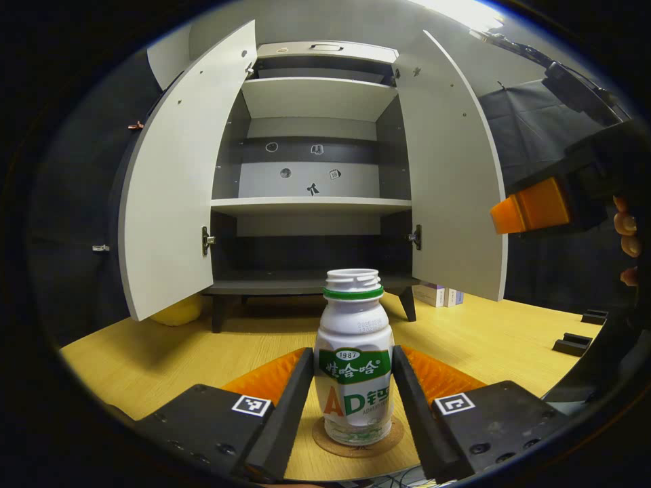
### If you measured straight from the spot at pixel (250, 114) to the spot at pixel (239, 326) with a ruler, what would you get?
79.7 centimeters

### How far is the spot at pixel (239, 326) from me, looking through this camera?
47.4 centimeters

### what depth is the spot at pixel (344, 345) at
10.6 centimeters

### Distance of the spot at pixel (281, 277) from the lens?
55.5 centimeters

